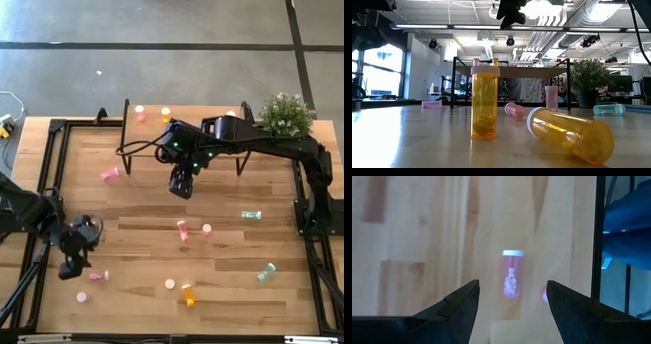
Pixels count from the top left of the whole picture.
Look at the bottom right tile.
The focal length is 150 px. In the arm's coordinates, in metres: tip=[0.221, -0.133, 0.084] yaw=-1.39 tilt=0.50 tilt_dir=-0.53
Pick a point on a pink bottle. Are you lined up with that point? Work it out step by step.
Pink bottle: pixel (511, 279)
Going straight down, the gripper lands at: (483, 276)
Error right in the picture ≈ 0.043 m
Error up in the picture ≈ -0.006 m
Picture right, in the arm's axes = (cos(yaw), sin(yaw)) = (cos(-1.39), sin(-1.39)) = (0.180, -0.984)
Picture up, in the arm's axes = (-sin(yaw), cos(yaw)) = (0.984, 0.180)
Move = error right * picture right + error up * picture up = 0.043 * (0.180, -0.984) + (-0.006) * (0.984, 0.180) = (0.002, -0.043) m
Target = tip + move = (0.221, -0.133) + (0.002, -0.043) = (0.223, -0.176) m
Length of the move = sqrt(0.002^2 + (-0.043)^2) = 0.043 m
Lined up (within 0.02 m)? 0.043 >= 0.02, so no
